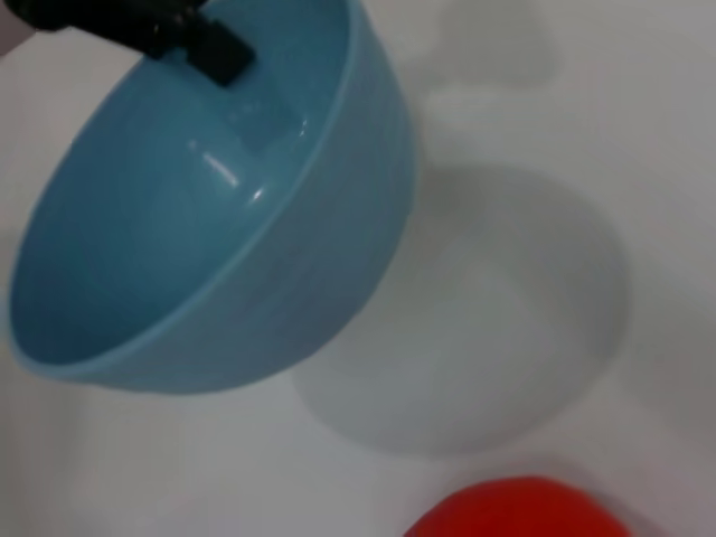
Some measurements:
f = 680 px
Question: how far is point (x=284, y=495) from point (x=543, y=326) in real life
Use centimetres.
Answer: 12.3 cm

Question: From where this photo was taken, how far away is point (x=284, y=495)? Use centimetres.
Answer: 27.1 cm

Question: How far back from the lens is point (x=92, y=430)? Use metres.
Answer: 0.325 m

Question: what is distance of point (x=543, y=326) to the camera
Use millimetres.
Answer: 269 mm

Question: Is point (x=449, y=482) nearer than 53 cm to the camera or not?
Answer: yes

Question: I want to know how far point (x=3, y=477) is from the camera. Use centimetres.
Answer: 32.9 cm

